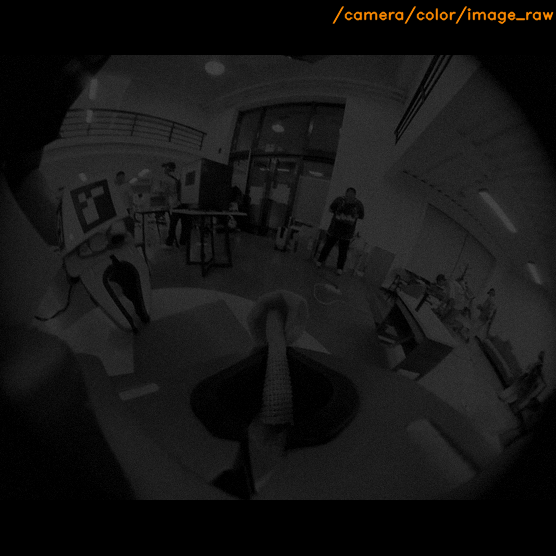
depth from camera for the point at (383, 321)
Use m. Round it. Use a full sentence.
The point at (383, 321) lies at roughly 1.2 meters from the camera.
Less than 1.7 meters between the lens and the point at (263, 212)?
no
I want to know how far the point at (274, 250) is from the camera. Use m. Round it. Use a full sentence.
The picture puts the point at (274, 250) at a depth of 3.1 meters.
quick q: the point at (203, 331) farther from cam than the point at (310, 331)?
no
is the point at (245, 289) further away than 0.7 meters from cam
yes
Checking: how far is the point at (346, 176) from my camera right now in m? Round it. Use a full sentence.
The point at (346, 176) appears at a camera distance of 2.4 meters.
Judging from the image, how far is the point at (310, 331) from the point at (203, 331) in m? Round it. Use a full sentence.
Measured in 3D, the distance from the point at (310, 331) to the point at (203, 331) is 1.1 meters.
